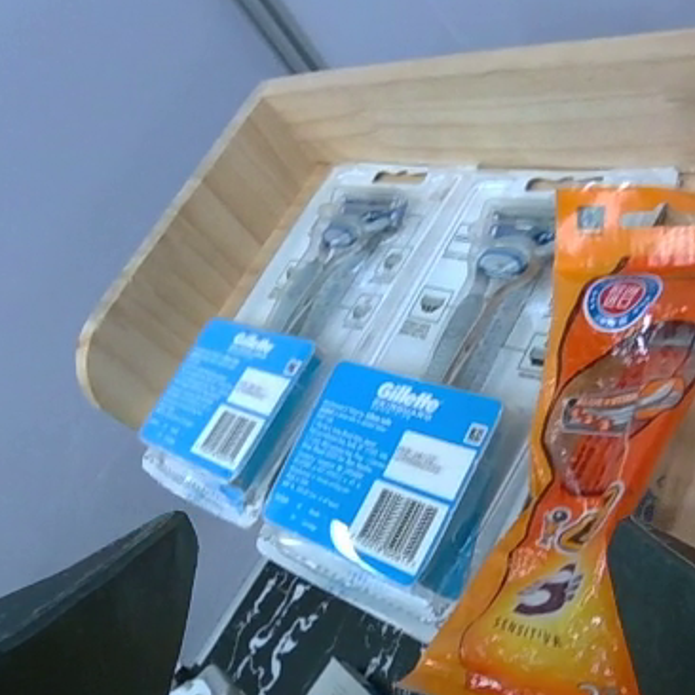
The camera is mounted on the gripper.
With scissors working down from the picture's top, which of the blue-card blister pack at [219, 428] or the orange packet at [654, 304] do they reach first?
the orange packet
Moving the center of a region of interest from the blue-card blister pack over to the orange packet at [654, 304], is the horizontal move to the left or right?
right
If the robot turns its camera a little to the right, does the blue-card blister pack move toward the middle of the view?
no
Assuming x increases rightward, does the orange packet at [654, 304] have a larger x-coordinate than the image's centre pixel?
yes
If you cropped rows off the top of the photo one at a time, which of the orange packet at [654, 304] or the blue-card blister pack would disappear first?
the orange packet
